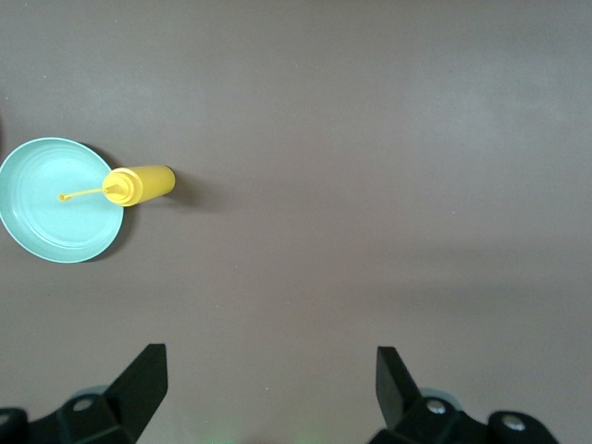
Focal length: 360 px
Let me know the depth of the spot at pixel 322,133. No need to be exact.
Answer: 56 cm
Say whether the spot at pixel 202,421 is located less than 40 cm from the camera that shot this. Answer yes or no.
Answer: No
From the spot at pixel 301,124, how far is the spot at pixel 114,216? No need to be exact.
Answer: 33 cm
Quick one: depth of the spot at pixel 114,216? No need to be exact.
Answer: 57 cm
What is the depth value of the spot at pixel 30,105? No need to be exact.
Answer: 55 cm
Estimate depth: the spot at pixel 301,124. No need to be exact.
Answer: 56 cm
